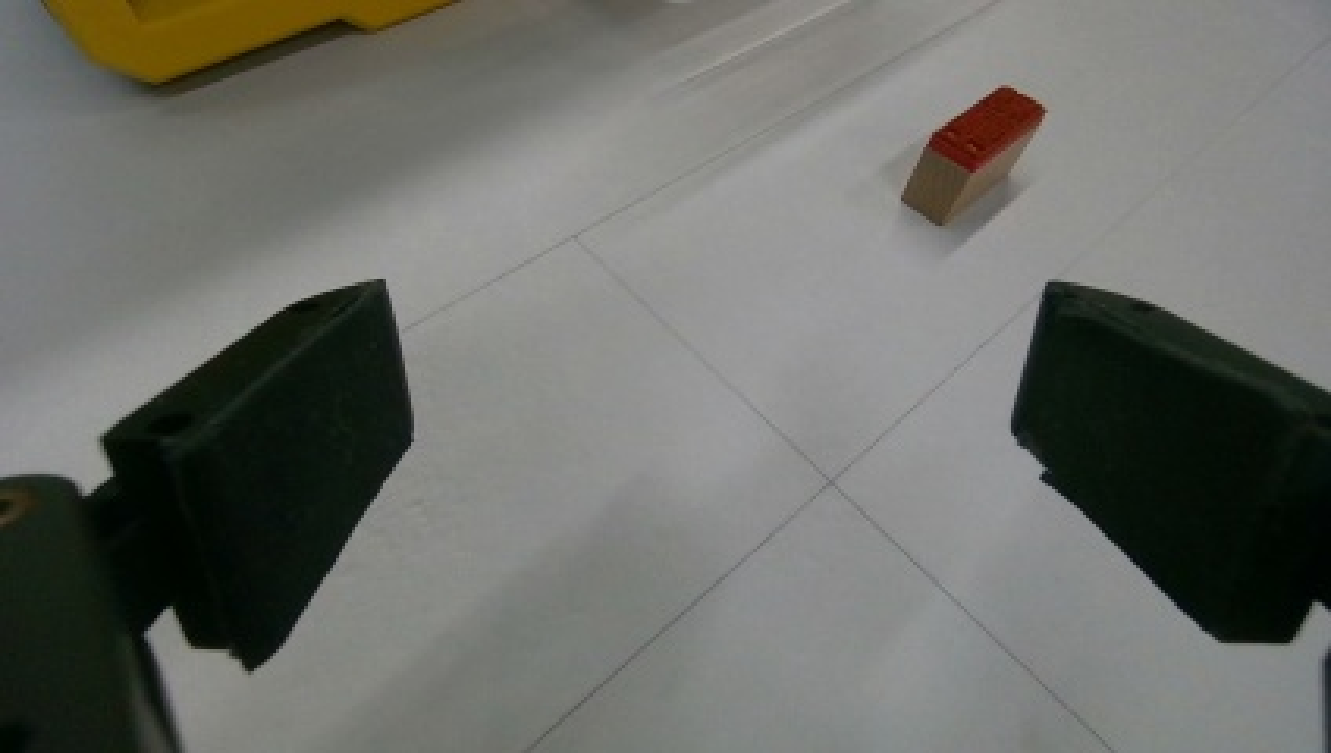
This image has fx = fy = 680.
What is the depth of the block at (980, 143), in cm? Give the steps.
Physical size ≈ 4.1 cm
Edges: (916, 208), (1027, 97)
Apparent size = √((1027 − 916)² + (208 − 97)²) = 157 px
Depth = focal length × physical size ÷ apparent size = 680 × 4.1 ÷ 157 = 17.8 cm
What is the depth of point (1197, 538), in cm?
6.8
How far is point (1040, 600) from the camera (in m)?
0.13
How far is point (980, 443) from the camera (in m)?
0.15
